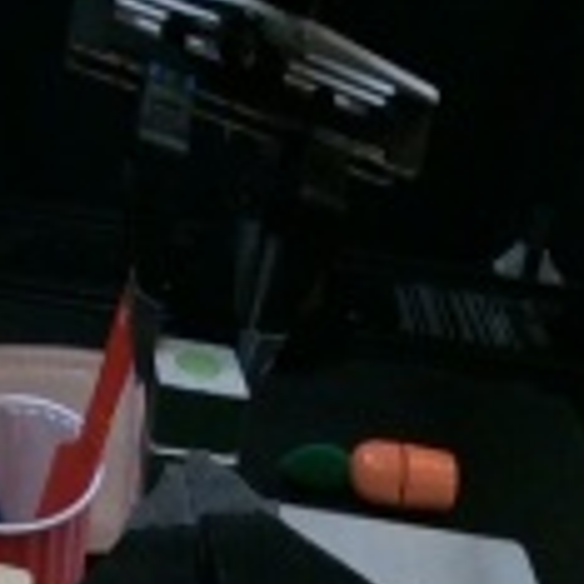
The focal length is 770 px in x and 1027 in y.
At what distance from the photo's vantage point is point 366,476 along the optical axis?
0.561m

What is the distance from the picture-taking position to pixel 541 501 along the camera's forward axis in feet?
1.979

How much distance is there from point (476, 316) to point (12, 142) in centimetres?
53.2

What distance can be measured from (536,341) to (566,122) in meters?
0.178

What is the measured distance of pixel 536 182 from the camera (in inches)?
34.66

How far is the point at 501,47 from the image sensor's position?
857 mm

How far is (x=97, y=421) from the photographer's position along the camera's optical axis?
390mm

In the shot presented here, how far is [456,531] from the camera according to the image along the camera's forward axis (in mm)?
558

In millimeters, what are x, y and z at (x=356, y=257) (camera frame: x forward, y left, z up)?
(886, -69, 28)

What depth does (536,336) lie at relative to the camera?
815 millimetres

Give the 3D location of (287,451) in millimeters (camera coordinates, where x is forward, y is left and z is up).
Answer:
(593, 5, -92)

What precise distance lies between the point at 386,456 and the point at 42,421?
255mm

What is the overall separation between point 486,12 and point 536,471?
1.259 feet

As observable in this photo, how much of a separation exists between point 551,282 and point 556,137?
114mm

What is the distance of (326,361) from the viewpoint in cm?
70.5

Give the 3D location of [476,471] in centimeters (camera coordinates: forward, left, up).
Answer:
(61.9, -14.0, -10.5)

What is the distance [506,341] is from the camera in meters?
0.795
